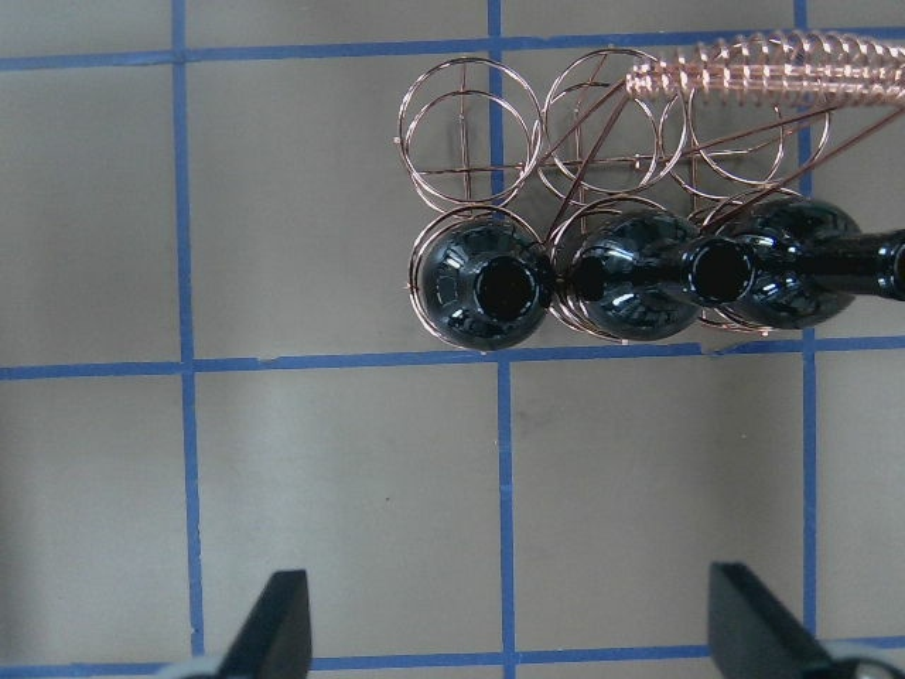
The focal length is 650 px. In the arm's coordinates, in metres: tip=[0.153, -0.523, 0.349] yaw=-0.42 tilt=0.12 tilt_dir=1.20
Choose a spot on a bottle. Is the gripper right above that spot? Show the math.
Bottle: at (815, 260)
Spot straight below the gripper: (476, 426)
Error right in the image ≈ 0.156 m
Error up in the image ≈ 0.097 m
Image right, in the arm's axes = (cos(yaw), sin(yaw)) = (cos(-0.42), sin(-0.42)) = (0.913, -0.408)
Image up, in the arm's axes = (-sin(yaw), cos(yaw)) = (0.408, 0.913)
Move = error right × image right + error up × image up = 0.156 × (0.913, -0.408) + 0.097 × (0.408, 0.913) = (0.182, 0.025) m
Goal = tip + move = (0.153, -0.523) + (0.182, 0.025) = (0.335, -0.498) m
Distance to move = √(0.182² + 0.025²) = 0.184 m
Lined up (within 0.02 m)? 0.184 ≥ 0.02, so no
